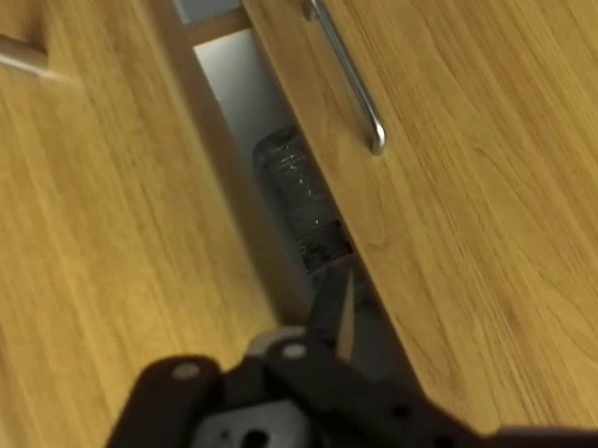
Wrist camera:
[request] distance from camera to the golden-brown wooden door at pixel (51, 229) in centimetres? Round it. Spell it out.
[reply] Twenty centimetres
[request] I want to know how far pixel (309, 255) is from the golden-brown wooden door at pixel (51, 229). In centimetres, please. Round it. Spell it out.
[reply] Forty centimetres
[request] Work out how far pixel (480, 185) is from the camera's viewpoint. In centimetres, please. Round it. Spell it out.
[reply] Thirty-seven centimetres
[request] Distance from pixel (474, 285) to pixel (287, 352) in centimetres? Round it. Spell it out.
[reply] Twenty-six centimetres
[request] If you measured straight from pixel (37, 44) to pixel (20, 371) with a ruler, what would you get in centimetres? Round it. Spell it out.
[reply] Ten centimetres
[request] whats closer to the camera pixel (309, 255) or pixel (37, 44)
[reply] Pixel (37, 44)
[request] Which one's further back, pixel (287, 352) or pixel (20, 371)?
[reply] Pixel (20, 371)
